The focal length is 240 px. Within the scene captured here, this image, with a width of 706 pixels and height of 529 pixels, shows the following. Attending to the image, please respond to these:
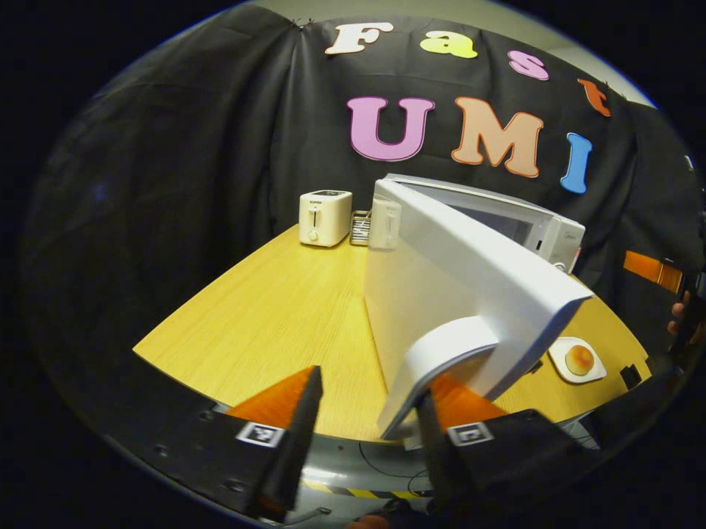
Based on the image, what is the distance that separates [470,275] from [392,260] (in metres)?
0.15

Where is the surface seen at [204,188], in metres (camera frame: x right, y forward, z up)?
(-0.436, 0.551, 0.251)

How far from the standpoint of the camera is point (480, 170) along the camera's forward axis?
2.217ft

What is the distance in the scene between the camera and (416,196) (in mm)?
224

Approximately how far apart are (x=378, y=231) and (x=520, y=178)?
2.334 feet

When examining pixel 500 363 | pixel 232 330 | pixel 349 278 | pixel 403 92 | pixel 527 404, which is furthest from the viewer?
pixel 403 92

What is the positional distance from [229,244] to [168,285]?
313 millimetres

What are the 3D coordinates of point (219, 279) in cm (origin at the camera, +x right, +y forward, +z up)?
(-29.7, 46.2, -3.7)

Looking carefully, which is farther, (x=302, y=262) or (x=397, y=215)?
(x=302, y=262)

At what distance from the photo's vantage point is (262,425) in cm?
6.7

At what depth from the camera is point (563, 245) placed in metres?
0.31

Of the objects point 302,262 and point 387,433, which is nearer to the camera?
point 387,433

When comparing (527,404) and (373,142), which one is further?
(373,142)

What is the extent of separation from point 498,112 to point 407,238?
823mm

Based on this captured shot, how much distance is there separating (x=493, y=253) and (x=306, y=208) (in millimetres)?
552

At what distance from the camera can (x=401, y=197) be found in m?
0.23

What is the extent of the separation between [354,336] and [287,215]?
0.71m

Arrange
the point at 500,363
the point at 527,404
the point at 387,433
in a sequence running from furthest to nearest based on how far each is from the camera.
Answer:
1. the point at 527,404
2. the point at 387,433
3. the point at 500,363

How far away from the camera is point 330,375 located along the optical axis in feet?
0.90

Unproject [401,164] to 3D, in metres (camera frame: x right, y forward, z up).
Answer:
(0.167, 0.745, 0.399)

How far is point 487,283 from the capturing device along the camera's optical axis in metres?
0.10

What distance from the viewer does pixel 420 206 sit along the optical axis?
19.0 cm

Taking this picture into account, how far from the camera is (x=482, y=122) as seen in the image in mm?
586
